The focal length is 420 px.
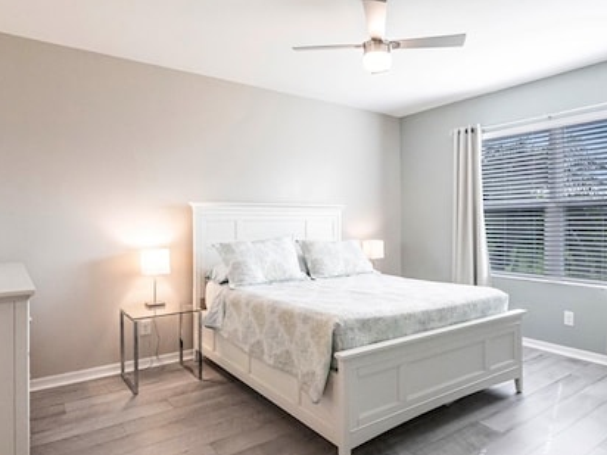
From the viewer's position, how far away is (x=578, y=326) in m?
3.48

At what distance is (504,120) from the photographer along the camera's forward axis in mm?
4058

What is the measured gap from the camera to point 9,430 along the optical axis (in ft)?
5.81

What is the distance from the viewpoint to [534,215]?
3910mm

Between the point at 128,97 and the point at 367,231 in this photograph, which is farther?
the point at 367,231

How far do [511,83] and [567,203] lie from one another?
129 cm

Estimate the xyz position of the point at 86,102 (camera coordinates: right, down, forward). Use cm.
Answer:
(-167, -98, 346)

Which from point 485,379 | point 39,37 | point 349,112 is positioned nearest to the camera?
point 485,379

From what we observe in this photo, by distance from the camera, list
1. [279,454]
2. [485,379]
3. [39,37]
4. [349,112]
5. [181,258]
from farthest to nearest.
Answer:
[349,112] → [181,258] → [39,37] → [485,379] → [279,454]

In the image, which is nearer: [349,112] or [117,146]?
[117,146]

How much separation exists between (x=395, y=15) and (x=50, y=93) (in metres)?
2.59

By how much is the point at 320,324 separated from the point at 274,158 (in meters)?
2.46

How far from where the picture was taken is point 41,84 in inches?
130

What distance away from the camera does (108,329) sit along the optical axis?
3557mm

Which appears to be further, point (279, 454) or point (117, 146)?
point (117, 146)

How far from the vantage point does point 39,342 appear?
332 cm

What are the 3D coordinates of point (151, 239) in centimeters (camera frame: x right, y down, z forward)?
(-127, 10, 372)

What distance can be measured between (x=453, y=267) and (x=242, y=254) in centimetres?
237

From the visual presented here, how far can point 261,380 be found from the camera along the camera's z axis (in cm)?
279

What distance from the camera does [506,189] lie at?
4.16m

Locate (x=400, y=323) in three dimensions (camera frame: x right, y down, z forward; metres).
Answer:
(0.56, 0.54, 2.32)

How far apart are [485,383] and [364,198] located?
2.78 m

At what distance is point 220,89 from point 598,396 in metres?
3.97
